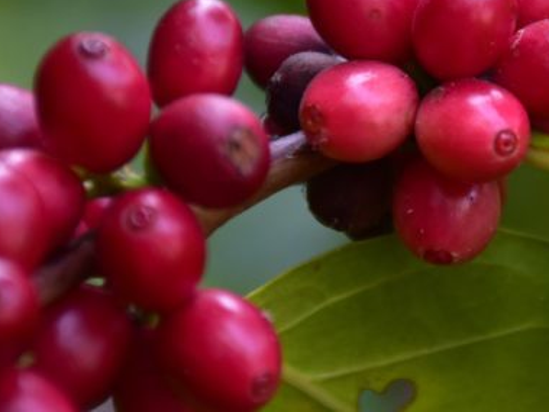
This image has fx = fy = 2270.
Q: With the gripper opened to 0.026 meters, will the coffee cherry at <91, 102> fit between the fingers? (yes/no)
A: Yes.
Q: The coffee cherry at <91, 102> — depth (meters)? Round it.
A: Roughly 0.25 meters from the viewpoint.
